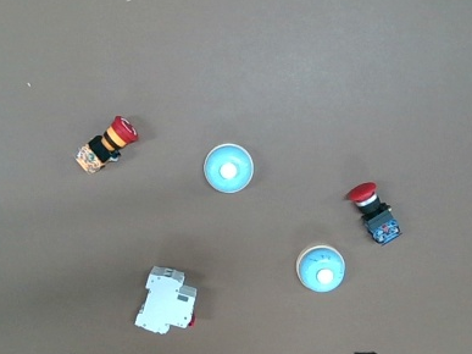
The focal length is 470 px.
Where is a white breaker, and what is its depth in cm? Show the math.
Pixel: (166, 303)
Opposite edges: (160, 333), (179, 270)
Size in pixels = sqrt((179 - 160)^2 + (333 - 270)^2) = 66 px
True size ≈ 8.5 cm
Distance = focal length * true size / size in pixels = 470 * 8.5 / 66 = 60.5 cm
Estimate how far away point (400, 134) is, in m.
0.62
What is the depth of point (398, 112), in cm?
61.3
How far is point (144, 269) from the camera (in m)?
0.64
